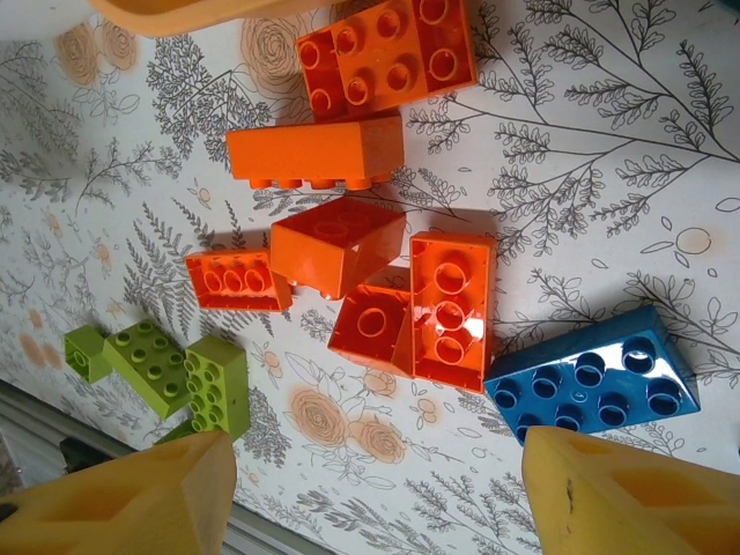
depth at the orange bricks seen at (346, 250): 0.15 m
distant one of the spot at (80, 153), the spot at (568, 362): the spot at (80, 153)
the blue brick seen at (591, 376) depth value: 0.15 m
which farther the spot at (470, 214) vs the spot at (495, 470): the spot at (495, 470)
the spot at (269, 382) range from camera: 0.27 m
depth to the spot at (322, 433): 0.27 m
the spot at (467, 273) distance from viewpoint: 0.17 m
